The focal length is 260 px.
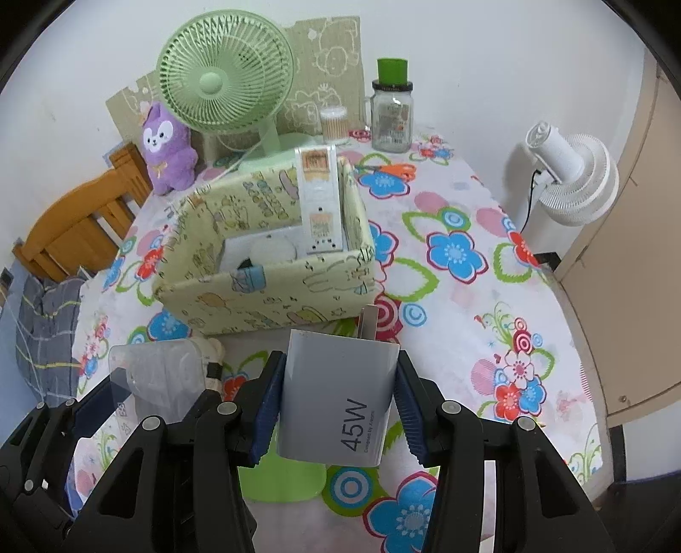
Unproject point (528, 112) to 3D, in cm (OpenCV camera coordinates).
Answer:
(52.6, -49.5, 44.9)

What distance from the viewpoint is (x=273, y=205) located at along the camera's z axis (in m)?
0.30

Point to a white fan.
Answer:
(570,179)

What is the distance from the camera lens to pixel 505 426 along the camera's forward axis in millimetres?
66

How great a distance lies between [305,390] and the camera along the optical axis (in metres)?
0.10

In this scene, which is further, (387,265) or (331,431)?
(387,265)

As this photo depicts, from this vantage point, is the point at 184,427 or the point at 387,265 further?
the point at 387,265

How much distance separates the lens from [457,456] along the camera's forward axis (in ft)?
0.17

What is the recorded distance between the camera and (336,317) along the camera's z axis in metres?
0.25

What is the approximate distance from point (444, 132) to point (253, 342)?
64.0 centimetres

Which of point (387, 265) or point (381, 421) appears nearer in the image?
point (381, 421)

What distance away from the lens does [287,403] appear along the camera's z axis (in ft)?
0.31

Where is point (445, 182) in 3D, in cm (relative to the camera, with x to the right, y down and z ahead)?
(17.6, -17.9, 38.1)

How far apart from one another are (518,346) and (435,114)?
0.56m

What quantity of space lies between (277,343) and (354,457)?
0.595 feet

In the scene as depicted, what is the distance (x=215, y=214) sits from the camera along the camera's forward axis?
300 millimetres

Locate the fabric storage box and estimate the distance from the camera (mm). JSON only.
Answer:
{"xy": [273, 294], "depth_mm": 206}

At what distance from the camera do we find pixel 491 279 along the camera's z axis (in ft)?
0.90

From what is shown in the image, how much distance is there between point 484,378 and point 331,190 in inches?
9.74
